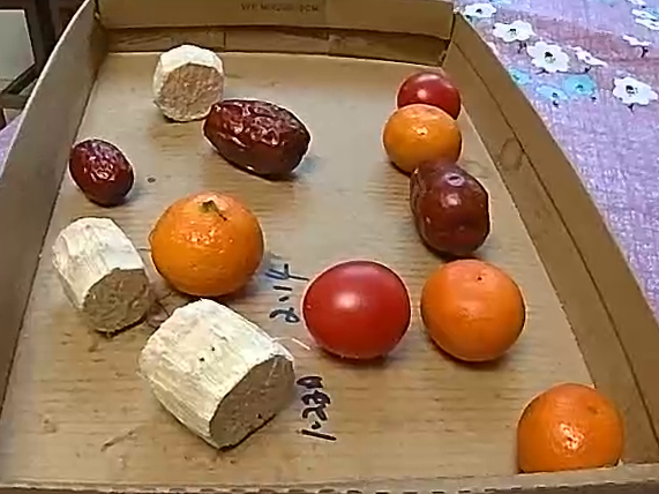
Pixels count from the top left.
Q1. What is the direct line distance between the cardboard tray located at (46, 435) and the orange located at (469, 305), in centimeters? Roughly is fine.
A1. approximately 13 centimeters

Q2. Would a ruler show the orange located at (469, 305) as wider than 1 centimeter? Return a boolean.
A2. true

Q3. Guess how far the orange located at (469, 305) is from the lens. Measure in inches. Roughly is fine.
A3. approximately 8 inches

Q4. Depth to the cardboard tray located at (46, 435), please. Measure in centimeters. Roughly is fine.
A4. approximately 20 centimeters

